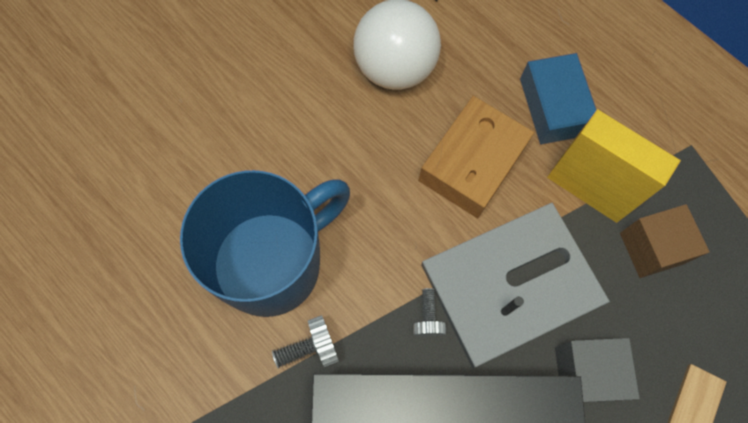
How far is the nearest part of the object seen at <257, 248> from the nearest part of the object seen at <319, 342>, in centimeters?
~1.2 cm.
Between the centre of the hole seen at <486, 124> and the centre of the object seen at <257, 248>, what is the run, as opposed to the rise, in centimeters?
~16.5 cm.
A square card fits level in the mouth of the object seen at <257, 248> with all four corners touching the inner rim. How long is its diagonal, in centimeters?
~6.9 cm.
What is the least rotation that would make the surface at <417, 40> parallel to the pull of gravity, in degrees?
~54 deg.
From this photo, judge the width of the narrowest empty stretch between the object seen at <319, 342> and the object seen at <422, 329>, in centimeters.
~4.7 cm.
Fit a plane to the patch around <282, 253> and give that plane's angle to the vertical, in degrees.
~90 deg.
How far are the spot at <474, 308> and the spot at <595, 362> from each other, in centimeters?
~7.4 cm.
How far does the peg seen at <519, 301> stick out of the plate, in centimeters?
~3.6 cm.
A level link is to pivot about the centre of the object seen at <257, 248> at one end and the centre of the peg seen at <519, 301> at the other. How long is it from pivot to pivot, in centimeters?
~14.9 cm.
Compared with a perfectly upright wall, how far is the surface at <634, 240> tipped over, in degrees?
~0 deg.
